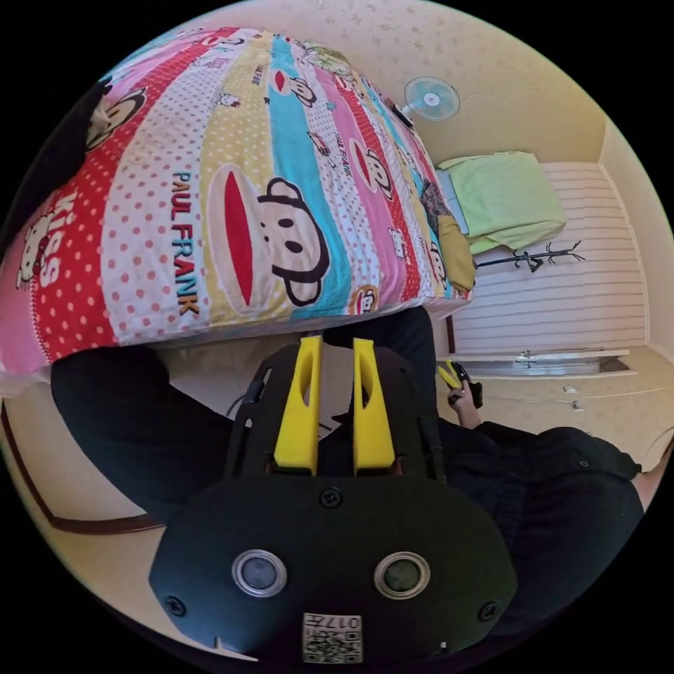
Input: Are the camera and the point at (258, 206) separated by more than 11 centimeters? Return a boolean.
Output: true
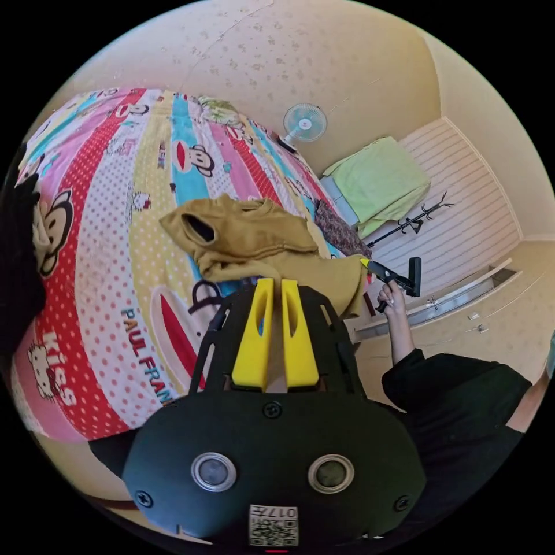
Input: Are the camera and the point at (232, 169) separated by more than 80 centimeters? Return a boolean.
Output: false
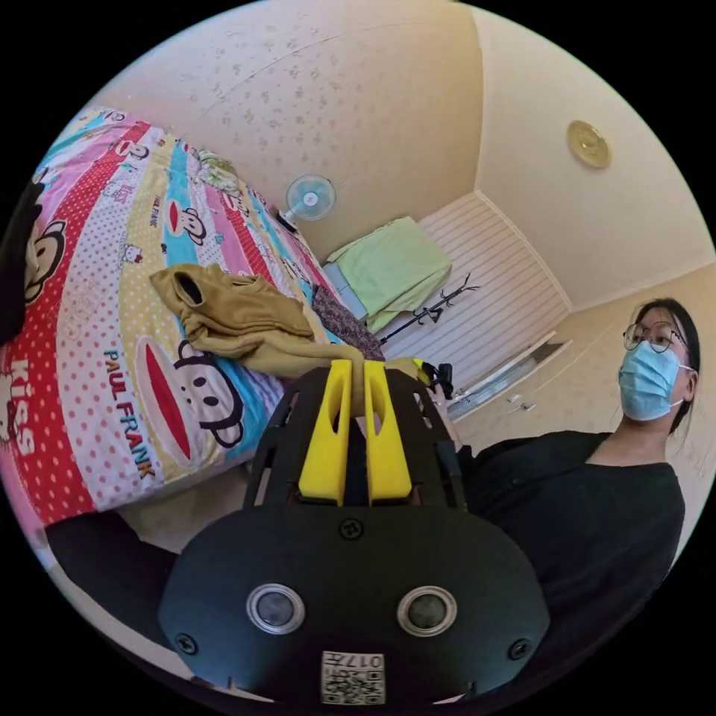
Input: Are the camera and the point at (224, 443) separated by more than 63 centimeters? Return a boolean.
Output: false
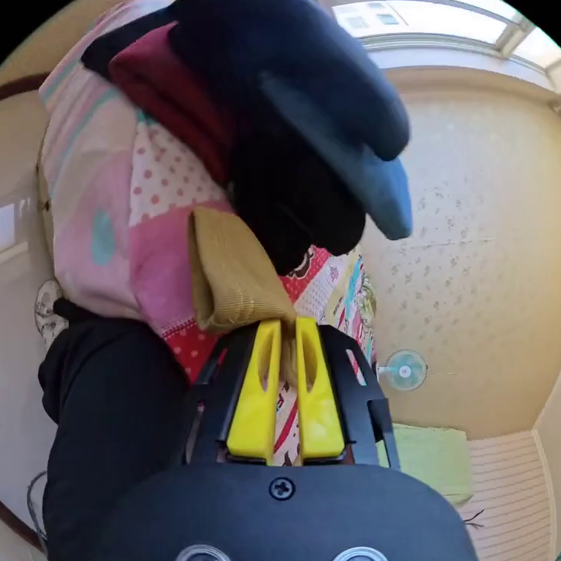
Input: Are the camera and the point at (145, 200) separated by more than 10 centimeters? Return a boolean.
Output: true
